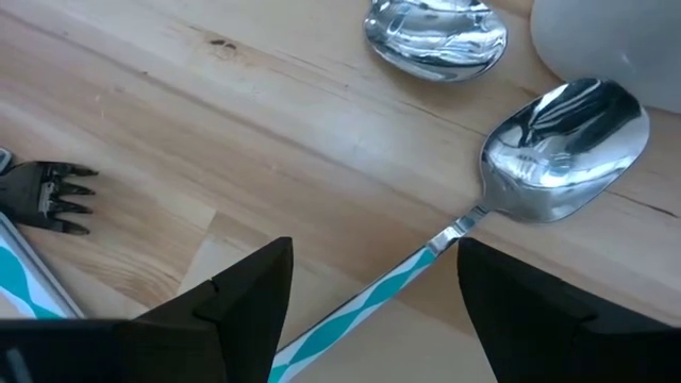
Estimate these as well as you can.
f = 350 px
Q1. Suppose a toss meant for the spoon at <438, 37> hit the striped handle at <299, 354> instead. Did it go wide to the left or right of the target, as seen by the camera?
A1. left

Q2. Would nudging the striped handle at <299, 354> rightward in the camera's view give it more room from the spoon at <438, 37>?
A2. no

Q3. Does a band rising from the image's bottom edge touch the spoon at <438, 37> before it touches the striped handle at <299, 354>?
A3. no

